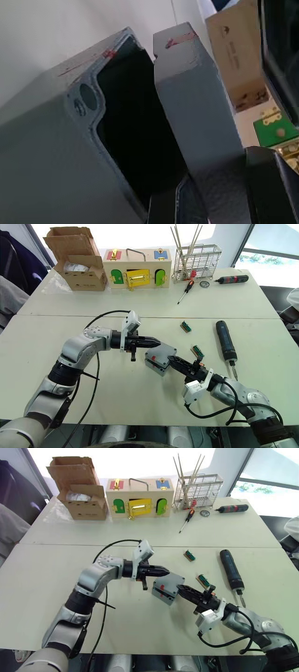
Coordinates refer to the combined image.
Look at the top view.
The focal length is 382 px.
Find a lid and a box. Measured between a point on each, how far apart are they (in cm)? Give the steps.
Lid: pixel (200, 116), depth ≈ 8.7 cm
Box: pixel (39, 172), depth ≈ 9.8 cm
Offset across the image ≈ 4.3 cm
Depth offset = 9.8 - 8.7 = 1.1 cm
Straight-line distance = √(offset across the image² + depth offset²) = √(4.3² + 1.1²) = 4.4 cm
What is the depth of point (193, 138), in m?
0.089
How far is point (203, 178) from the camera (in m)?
0.095
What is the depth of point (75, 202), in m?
0.102
